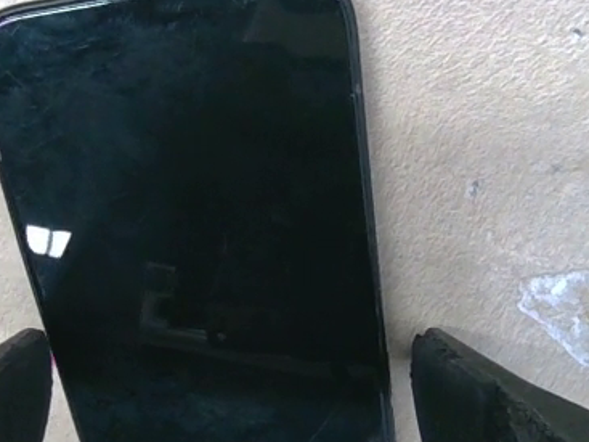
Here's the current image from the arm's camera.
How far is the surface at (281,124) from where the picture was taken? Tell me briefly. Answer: It's about 12.7 centimeters away.
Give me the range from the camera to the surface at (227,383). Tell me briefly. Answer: Around 14.8 centimeters.
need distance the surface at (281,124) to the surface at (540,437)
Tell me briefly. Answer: I'd say 6.8 centimeters.
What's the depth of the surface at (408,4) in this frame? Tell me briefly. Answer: The surface at (408,4) sits about 12.7 centimeters away.
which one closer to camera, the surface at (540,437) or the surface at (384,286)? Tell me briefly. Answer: The surface at (540,437) is closest.
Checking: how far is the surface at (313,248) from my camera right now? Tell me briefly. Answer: Estimated at 13.6 centimeters.
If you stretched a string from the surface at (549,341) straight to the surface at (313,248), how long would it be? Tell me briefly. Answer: Estimated: 5.7 centimeters.
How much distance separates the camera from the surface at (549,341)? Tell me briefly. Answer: Roughly 15.1 centimeters.
